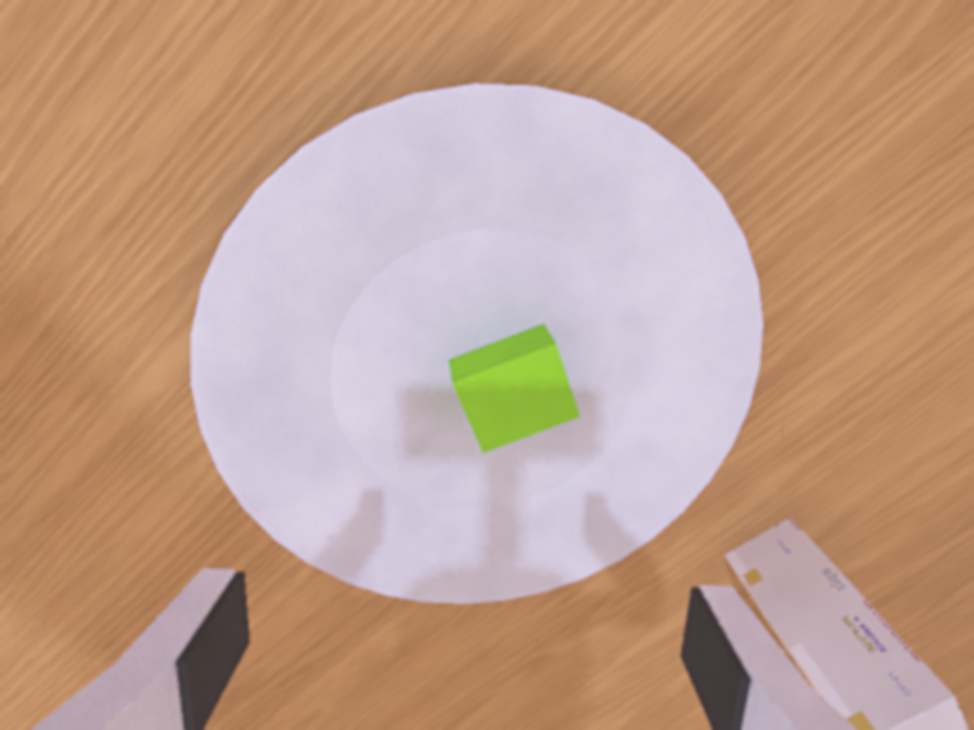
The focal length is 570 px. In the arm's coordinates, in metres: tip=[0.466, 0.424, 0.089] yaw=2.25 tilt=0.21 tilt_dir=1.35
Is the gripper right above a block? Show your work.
Block: pixel (514, 388)
Spot straight below the gripper: (432, 335)
Offset right in the picture ≈ 0.029 m
Offset up in the picture ≈ -0.013 m
Picture right, in the arm's axes = (cos(yaw), sin(yaw)) = (cos(2.25), sin(2.25)) = (-0.628, 0.778)
Picture up, in the arm's axes = (-sin(yaw), cos(yaw)) = (-0.778, -0.628)
Move = offset right * picture right + offset up * picture up = 0.029 * (-0.628, 0.778) + (-0.013) * (-0.778, -0.628) = (-0.008, 0.031) m
Target = tip + move = (0.466, 0.424) + (-0.008, 0.031) = (0.458, 0.455) m
Length of the move = sqrt((-0.008)^2 + 0.031^2) = 0.032 m
Lined up (within 0.02 m)? 0.032 >= 0.02, so no
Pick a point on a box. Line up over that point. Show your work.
Box: pixel (839, 635)
Spot straight below the gripper: (432, 335)
Offset right in the picture ≈ 0.169 m
Offset up in the picture ≈ -0.116 m
Picture right, in the arm's axes = (cos(yaw), sin(yaw)) = (cos(2.25), sin(2.25)) = (-0.628, 0.778)
Picture up, in the arm's axes = (-sin(yaw), cos(yaw)) = (-0.778, -0.628)
Move = offset right * picture right + offset up * picture up = 0.169 * (-0.628, 0.778) + (-0.116) * (-0.778, -0.628) = (-0.016, 0.204) m
Target = tip + move = (0.466, 0.424) + (-0.016, 0.204) = (0.450, 0.628) m
Length of the move = sqrt((-0.016)^2 + 0.204^2) = 0.205 m
Already lined up (within 0.02 m)? 0.205 >= 0.02, so no
